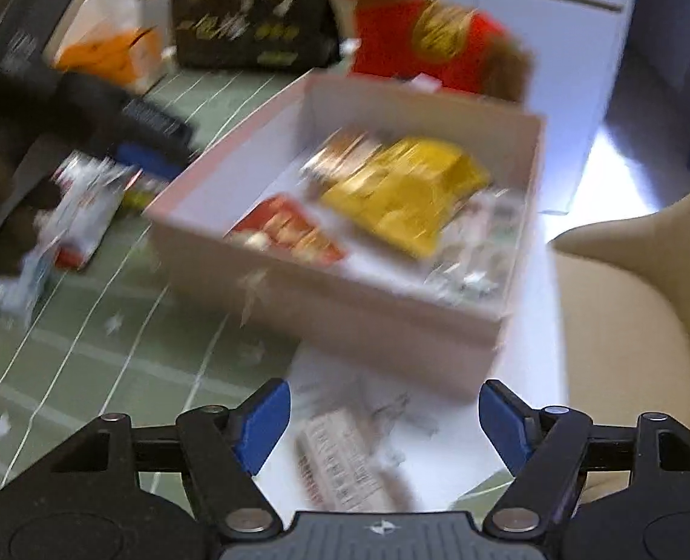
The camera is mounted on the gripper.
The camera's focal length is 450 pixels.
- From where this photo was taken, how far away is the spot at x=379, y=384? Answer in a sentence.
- The estimated depth of the spot at x=379, y=384 from the camera is 0.230m.
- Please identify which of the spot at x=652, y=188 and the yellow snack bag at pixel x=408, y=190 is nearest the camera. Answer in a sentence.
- Weighing the spot at x=652, y=188 against the yellow snack bag at pixel x=408, y=190 for camera distance, the nearer is the yellow snack bag at pixel x=408, y=190.
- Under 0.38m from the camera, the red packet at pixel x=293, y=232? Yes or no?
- yes
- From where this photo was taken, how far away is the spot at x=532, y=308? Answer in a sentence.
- The spot at x=532, y=308 appears at a camera distance of 0.252m.
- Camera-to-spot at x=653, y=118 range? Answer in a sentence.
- The spot at x=653, y=118 lies at roughly 1.981m from the camera.
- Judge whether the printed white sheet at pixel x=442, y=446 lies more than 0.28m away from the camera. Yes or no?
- no
